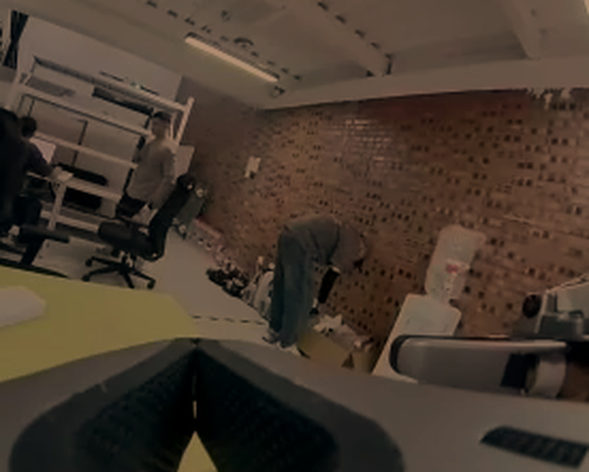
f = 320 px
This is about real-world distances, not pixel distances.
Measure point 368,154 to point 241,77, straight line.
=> 2.28 metres
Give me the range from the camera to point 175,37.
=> 3.23 metres
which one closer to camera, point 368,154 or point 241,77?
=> point 368,154
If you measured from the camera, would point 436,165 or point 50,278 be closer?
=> point 50,278
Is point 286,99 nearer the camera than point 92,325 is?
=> no
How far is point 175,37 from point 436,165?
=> 3.17 metres
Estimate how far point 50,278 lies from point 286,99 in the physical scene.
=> 4.21 metres
